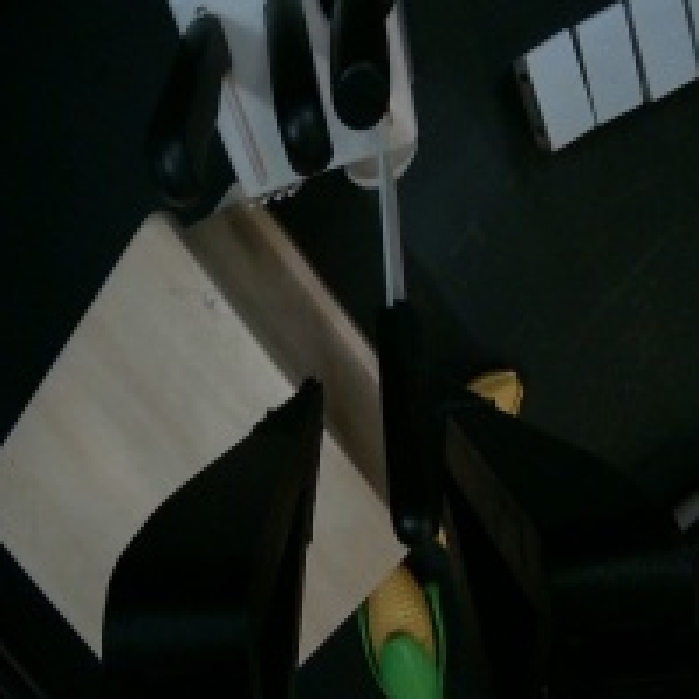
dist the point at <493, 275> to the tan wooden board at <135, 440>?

0.196 meters

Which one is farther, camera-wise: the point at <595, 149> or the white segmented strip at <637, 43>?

the point at <595, 149>

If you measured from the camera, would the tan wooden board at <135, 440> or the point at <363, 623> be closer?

the tan wooden board at <135, 440>

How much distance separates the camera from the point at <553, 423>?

0.323 meters

